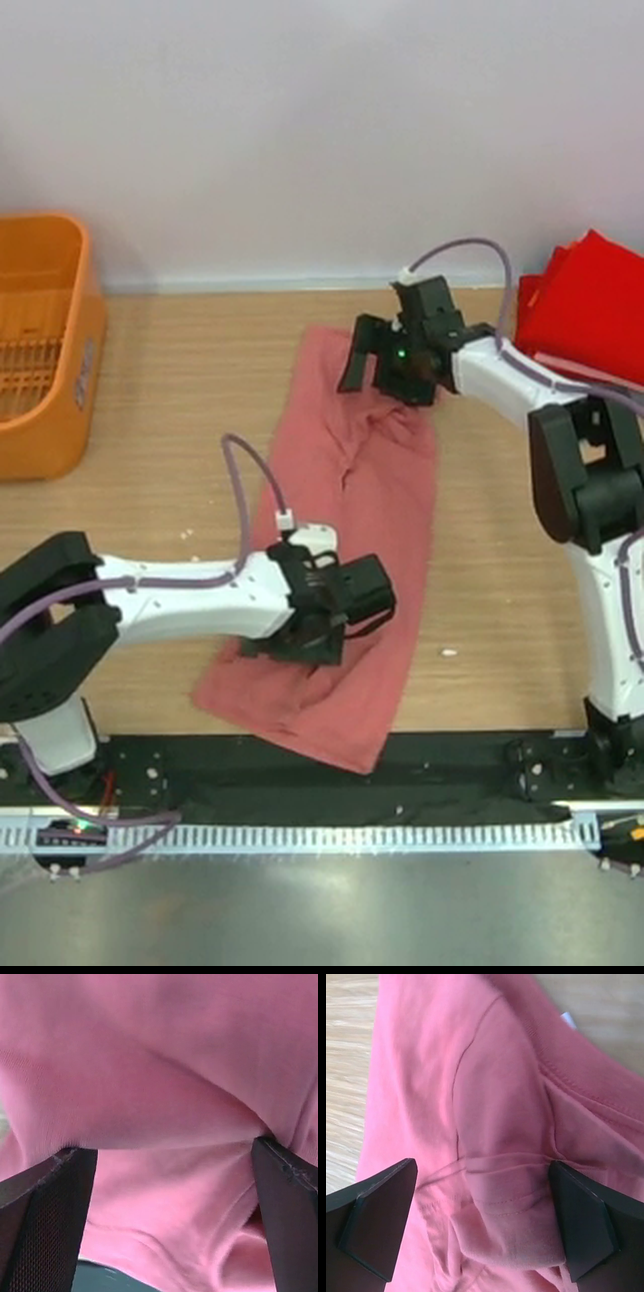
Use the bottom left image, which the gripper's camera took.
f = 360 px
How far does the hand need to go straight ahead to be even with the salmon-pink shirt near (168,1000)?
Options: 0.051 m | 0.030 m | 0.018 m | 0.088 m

0.030 m

